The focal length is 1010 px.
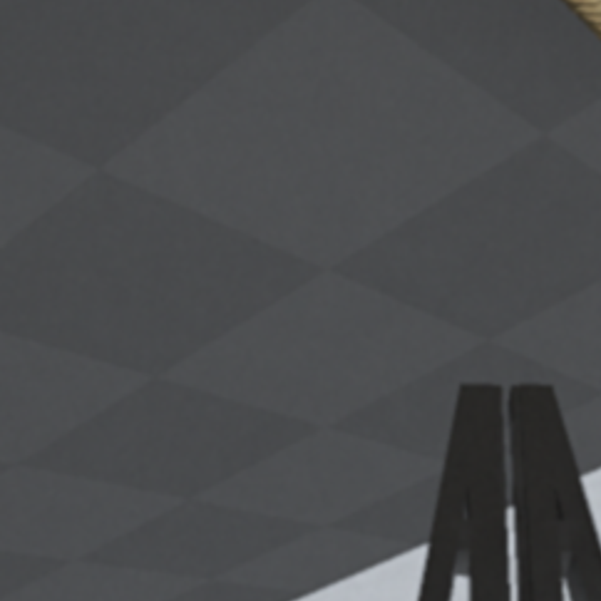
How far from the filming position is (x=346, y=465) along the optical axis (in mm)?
307

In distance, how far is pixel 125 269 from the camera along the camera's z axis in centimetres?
20.5

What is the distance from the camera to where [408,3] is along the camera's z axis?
0.149m

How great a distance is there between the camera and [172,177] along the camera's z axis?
0.595 feet

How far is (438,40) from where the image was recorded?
0.514 feet

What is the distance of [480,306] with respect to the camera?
0.233 m

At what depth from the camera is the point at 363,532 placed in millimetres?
361

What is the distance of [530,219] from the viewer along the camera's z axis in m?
0.204
